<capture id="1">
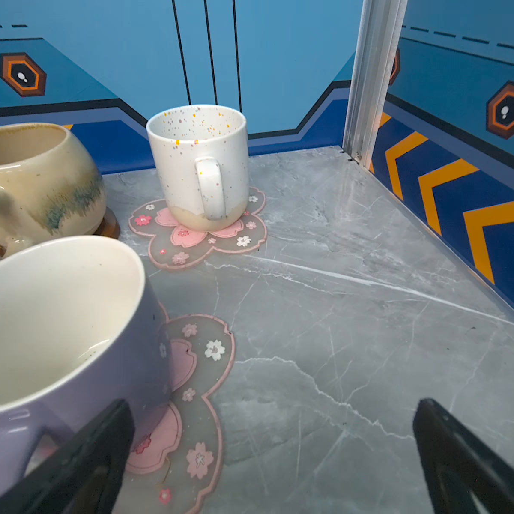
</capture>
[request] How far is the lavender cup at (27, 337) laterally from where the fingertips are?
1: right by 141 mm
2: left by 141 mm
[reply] 2
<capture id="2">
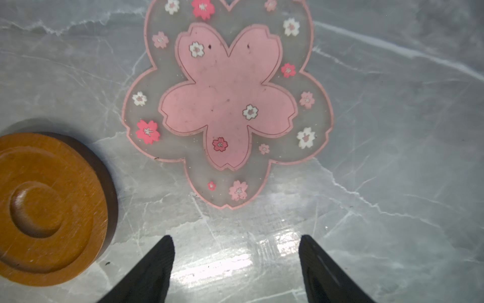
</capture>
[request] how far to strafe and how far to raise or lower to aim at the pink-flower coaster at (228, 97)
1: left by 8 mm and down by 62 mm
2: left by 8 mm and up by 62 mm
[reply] 2
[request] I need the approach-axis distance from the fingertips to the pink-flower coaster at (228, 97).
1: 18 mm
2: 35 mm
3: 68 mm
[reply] 3
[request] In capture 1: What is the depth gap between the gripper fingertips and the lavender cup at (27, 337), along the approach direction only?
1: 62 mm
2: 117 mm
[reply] 1
